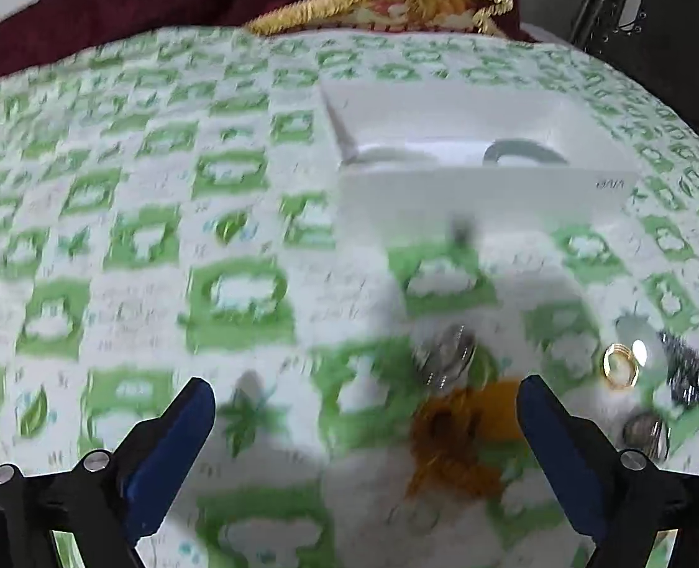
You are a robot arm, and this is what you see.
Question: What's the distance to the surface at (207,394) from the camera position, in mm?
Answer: The surface at (207,394) has a depth from the camera of 107 millimeters.

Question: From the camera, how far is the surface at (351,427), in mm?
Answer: Relative to the camera, the surface at (351,427) sits at a depth of 125 millimeters.

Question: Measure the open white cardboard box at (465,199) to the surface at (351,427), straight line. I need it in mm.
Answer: The open white cardboard box at (465,199) and the surface at (351,427) are 109 millimeters apart.

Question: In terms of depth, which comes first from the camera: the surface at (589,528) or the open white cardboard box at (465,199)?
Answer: Of the two, the surface at (589,528) and the open white cardboard box at (465,199), the one nearest the camera is the surface at (589,528).

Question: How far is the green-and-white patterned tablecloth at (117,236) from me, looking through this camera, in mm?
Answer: The camera sees the green-and-white patterned tablecloth at (117,236) at a depth of 172 millimeters.

